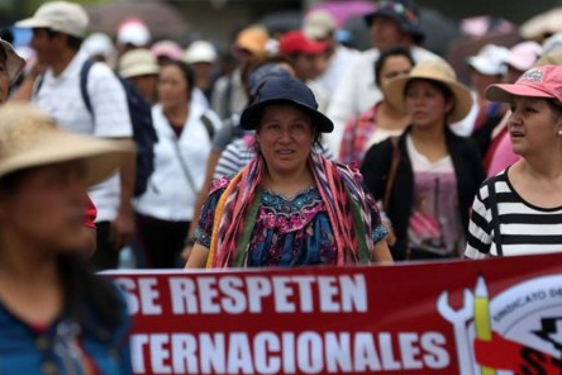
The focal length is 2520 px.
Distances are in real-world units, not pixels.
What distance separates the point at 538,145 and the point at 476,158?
11.1 ft

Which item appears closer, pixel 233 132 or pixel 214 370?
pixel 214 370

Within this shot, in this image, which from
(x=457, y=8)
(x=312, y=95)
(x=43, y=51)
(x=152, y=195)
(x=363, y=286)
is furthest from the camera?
(x=457, y=8)

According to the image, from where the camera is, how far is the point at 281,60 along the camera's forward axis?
16486mm

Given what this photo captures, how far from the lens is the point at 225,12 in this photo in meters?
71.8

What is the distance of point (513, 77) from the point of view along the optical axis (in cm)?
1718

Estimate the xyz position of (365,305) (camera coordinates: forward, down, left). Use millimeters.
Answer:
(8807, 413, -294)

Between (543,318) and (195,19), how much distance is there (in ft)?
207

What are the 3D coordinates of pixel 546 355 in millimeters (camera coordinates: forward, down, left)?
(8876, 591, -934)

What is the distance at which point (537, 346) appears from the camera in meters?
8.86

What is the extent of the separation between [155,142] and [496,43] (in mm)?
7733

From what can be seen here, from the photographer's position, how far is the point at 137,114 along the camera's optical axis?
15399 millimetres

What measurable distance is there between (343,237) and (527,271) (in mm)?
1153

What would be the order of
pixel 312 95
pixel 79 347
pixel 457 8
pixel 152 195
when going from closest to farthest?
1. pixel 79 347
2. pixel 312 95
3. pixel 152 195
4. pixel 457 8

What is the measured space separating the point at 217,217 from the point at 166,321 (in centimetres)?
115

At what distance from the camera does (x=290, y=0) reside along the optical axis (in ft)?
234

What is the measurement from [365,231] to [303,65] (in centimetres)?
1197

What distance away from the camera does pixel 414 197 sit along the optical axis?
13664 mm

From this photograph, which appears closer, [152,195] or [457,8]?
[152,195]

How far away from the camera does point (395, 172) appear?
13.6 m

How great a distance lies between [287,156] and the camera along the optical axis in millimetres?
10073

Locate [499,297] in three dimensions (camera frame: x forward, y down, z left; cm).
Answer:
(888, 39, -77)

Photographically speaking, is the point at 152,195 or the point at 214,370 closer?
the point at 214,370
